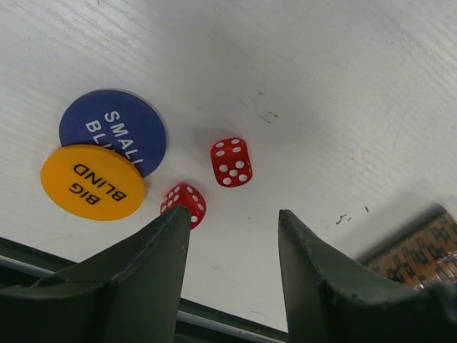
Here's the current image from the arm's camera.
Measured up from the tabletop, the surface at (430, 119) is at 0.0 inches.
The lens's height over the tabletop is 6.1 inches.
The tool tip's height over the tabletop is 1.6 inches.
